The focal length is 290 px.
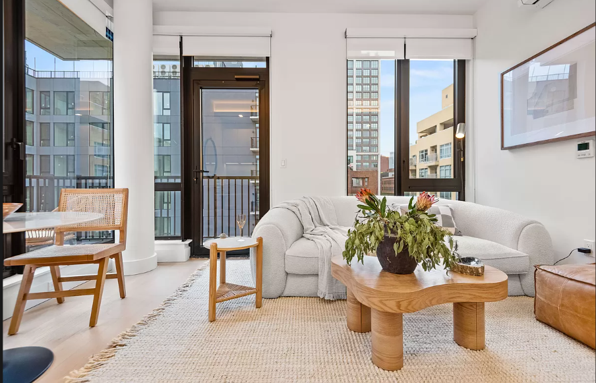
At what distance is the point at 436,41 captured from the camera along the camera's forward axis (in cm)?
331

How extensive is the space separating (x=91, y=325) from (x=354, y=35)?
3.57 meters

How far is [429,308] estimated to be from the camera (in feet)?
6.35

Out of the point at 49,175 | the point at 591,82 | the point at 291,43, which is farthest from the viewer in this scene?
the point at 291,43

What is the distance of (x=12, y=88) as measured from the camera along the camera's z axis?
200 centimetres

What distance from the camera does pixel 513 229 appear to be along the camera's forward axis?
2.18 metres

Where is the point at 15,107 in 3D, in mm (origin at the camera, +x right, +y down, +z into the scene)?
(-1994, -591, 2016)

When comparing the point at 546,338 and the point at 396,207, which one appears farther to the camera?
the point at 396,207

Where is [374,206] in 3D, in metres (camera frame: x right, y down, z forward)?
(0.38, 0.07, 1.43)

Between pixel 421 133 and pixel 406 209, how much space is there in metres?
1.35

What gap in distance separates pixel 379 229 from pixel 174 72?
312 centimetres

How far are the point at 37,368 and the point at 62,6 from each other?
2735mm

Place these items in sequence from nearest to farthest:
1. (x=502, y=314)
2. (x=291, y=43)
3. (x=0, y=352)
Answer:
(x=0, y=352) → (x=502, y=314) → (x=291, y=43)

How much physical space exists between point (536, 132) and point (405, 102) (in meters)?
1.40

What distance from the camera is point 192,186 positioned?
3406mm

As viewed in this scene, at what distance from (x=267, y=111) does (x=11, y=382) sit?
2953 millimetres

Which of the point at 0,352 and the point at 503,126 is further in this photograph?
the point at 503,126

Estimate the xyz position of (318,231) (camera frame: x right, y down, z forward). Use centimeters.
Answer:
(18, 34, 244)

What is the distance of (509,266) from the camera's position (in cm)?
206

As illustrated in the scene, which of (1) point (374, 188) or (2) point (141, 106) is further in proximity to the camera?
(1) point (374, 188)

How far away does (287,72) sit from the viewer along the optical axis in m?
3.32

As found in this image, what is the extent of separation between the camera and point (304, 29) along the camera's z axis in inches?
130

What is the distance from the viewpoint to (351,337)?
5.16ft
